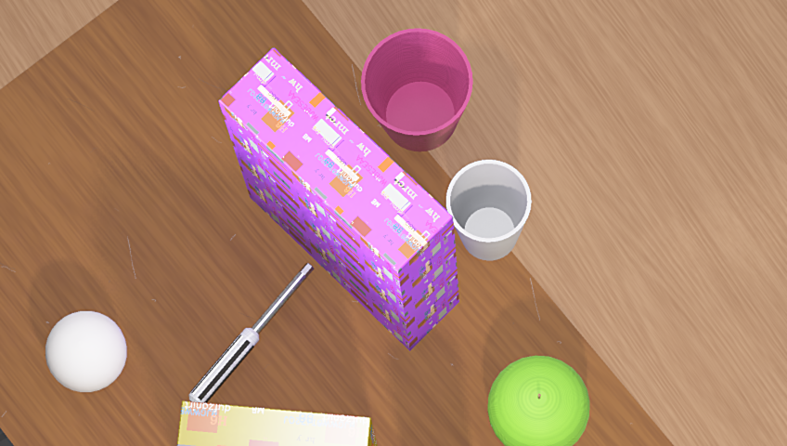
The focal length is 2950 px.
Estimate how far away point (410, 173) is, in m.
2.485
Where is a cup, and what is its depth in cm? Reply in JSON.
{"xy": [417, 87], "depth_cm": 249.9}
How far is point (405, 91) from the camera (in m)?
2.499
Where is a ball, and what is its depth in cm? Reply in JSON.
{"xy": [85, 351], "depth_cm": 238.9}
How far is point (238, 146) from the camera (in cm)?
231.2
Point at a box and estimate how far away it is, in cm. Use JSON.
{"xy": [342, 199], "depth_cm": 219.1}
